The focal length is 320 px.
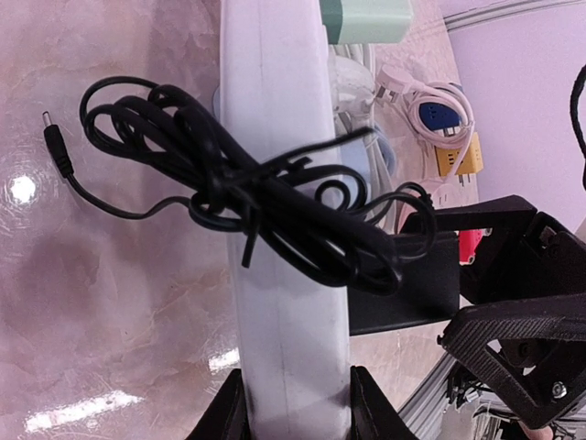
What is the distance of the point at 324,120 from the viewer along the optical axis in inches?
3.13

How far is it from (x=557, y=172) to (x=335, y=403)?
762 millimetres

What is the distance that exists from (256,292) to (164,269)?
103 millimetres

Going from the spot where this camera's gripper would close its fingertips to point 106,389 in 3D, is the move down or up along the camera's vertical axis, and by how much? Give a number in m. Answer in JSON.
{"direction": "down", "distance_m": 0.036}

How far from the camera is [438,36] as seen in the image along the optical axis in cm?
54.1

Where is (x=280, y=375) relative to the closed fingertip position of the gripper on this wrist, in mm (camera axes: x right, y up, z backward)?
(-5, 10, 16)

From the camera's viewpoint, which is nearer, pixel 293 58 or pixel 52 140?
pixel 293 58

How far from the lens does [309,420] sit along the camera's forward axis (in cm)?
7.7

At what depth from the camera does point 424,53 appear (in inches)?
18.24

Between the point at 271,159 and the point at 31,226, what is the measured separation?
0.122m

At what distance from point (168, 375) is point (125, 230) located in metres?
0.083

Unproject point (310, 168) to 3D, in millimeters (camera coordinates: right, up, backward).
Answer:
(4, 13, -78)

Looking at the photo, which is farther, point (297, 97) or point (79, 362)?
point (79, 362)

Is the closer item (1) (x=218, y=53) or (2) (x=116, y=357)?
(2) (x=116, y=357)

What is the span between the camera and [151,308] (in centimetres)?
15.5

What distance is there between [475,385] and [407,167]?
1.588 feet

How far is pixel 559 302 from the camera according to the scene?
85mm

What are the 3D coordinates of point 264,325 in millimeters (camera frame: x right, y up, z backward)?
(-7, -26, -79)

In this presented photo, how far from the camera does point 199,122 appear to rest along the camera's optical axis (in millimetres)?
67

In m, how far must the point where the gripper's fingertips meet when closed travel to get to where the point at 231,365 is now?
0.110

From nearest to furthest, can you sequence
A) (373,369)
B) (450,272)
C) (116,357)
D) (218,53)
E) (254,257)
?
(254,257), (450,272), (116,357), (218,53), (373,369)

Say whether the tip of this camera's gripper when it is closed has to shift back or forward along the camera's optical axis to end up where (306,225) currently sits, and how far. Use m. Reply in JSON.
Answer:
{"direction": "back", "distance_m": 0.020}

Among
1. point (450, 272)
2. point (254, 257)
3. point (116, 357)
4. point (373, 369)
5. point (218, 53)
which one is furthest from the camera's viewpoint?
point (373, 369)

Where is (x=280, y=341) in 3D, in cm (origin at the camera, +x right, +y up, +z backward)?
(-0.3, -3.1, -7.9)

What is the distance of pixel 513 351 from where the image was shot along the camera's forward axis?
10.9 centimetres

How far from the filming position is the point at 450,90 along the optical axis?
31.9 centimetres

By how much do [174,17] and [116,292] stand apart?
0.165 m
